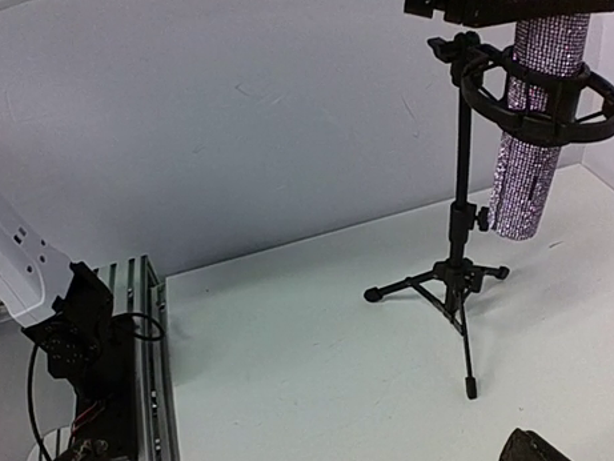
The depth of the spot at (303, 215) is 64.1 centimeters.
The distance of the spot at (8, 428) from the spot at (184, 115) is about 43.6 centimeters.
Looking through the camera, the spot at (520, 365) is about 43.1 centimeters away.
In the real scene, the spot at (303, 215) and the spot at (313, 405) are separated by 28.4 centimeters, point to point.
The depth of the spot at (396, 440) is 39.2 centimeters.
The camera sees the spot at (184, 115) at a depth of 51.9 centimeters.
